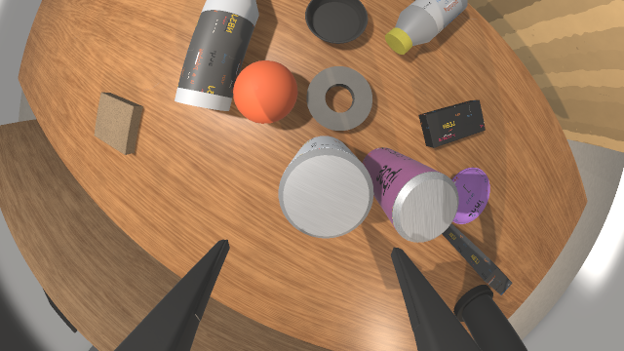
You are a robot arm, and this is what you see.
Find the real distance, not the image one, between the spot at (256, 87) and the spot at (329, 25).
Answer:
124mm
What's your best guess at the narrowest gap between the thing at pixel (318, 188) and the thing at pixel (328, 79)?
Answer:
8mm
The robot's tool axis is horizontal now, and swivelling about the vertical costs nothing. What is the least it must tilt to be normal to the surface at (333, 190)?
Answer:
90 degrees
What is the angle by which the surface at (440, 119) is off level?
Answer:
0 degrees
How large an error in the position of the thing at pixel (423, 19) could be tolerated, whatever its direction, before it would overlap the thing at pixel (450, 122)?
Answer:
73mm
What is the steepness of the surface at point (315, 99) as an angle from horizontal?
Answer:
0 degrees
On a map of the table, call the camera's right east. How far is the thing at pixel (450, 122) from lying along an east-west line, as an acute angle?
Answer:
19 degrees
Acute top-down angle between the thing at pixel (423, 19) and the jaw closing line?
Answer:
48 degrees
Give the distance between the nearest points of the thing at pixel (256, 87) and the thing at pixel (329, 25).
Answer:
51mm
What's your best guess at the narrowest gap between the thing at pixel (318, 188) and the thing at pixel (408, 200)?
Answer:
11mm
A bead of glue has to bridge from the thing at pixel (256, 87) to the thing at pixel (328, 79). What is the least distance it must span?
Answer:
11mm
